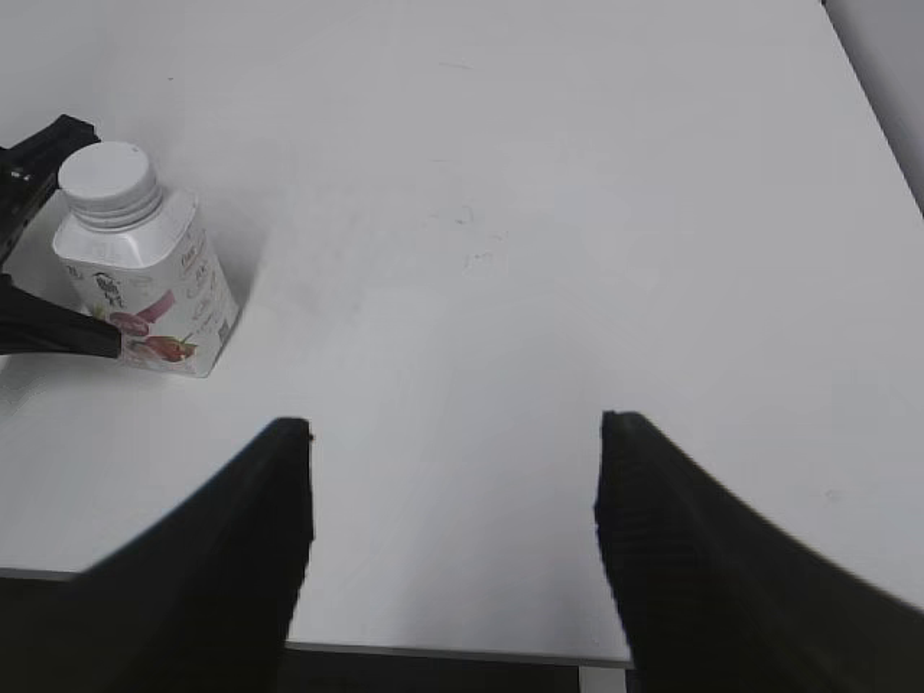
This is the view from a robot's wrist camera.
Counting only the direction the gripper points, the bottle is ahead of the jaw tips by 19.7 cm.
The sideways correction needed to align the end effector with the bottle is 13.6 cm left.
